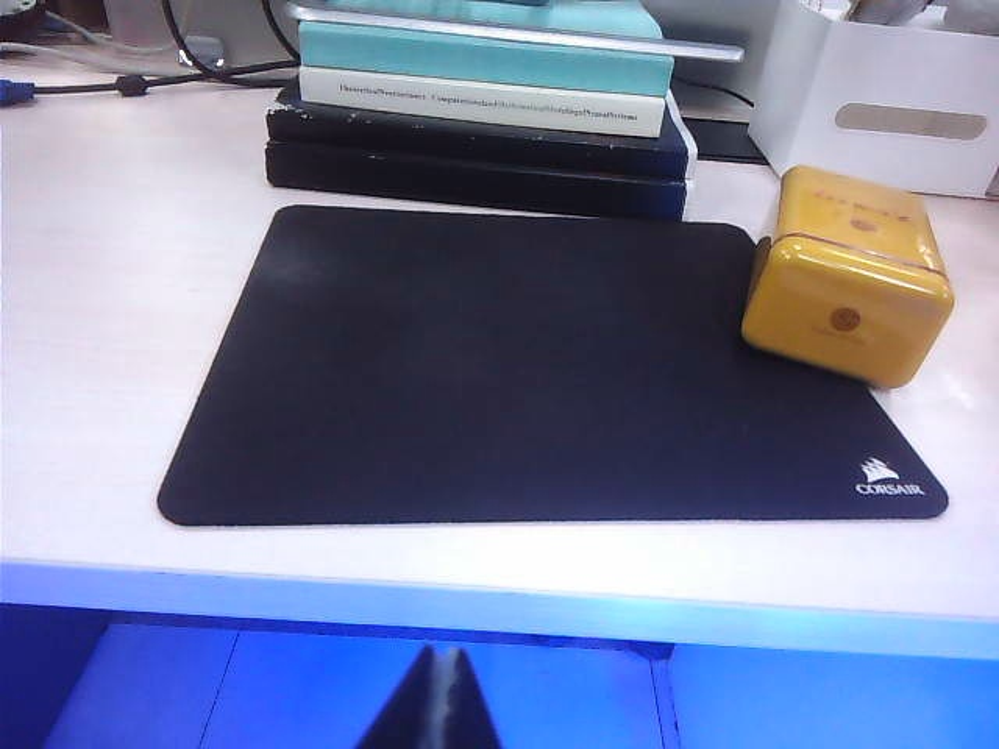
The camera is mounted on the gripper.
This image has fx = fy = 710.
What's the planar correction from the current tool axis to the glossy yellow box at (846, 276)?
16.2 cm to the right, then 4.1 cm down.
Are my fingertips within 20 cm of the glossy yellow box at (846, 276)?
No.
